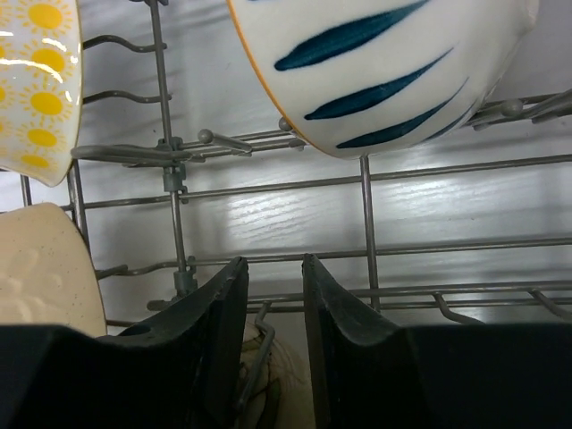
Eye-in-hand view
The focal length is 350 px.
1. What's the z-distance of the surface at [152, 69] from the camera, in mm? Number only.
236
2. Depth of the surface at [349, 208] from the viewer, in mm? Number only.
206
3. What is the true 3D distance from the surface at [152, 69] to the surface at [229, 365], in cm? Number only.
20.8
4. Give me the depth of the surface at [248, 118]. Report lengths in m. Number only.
0.216
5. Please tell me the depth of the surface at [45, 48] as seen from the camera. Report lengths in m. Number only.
0.146
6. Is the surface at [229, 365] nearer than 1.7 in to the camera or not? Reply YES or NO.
NO.
